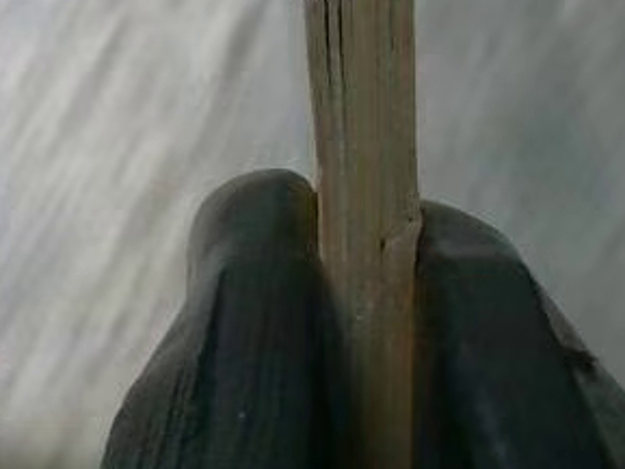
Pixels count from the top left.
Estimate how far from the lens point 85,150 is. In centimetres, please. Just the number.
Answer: 40.5
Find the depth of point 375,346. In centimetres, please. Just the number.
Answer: 8.0
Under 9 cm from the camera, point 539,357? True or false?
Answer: true
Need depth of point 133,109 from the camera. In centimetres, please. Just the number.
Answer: 43.3
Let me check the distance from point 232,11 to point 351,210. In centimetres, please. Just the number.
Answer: 45.6
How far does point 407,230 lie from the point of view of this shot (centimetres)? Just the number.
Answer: 8.2
